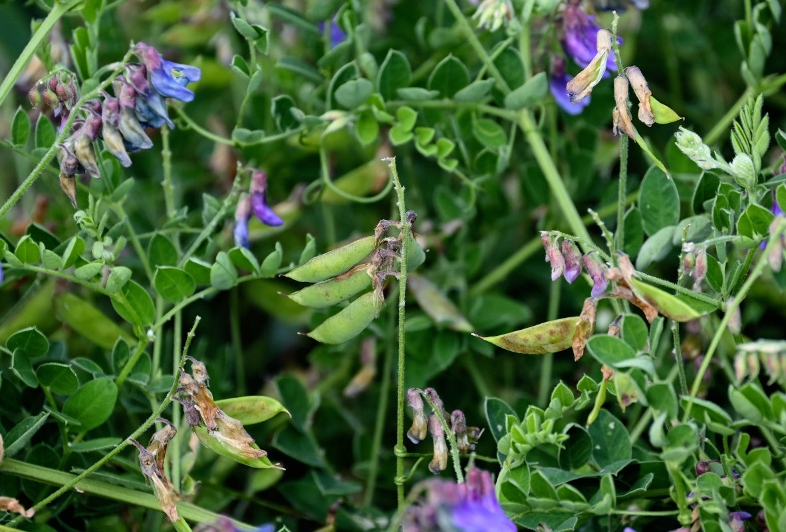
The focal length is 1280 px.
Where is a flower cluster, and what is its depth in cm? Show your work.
Location: (114, 112)
Edge pixels: (57, 155), (191, 66)
Span in pixels = sqrt((191 - 57)^2 + (155 - 66)^2) = 161 px
Physical span ≈ 3.7 cm
Depth = focal length * physical span / span in pixels = 1280 * 3.7 / 161 = 29.4 cm
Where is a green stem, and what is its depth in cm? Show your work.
Location: (401, 329)
Edge pixels: (393, 157), (401, 506)
Span in pixels = sqrt((401 - 393)^2 + (506 - 157)^2) = 349 px
Physical span ≈ 7.5 cm
Depth = focal length * physical span / span in pixels = 1280 * 7.5 / 349 = 27.5 cm
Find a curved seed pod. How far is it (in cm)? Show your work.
Location: (538, 337)
Edge pixels: (473, 336), (574, 332)
Span in pixels = sqrt((574 - 473)^2 + (336 - 332)^2) = 101 px
Physical span ≈ 2.2 cm
Depth = focal length * physical span / span in pixels = 1280 * 2.2 / 101 = 27.9 cm
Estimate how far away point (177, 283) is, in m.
0.313
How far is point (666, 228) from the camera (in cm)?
30.9
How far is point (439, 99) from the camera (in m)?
0.356
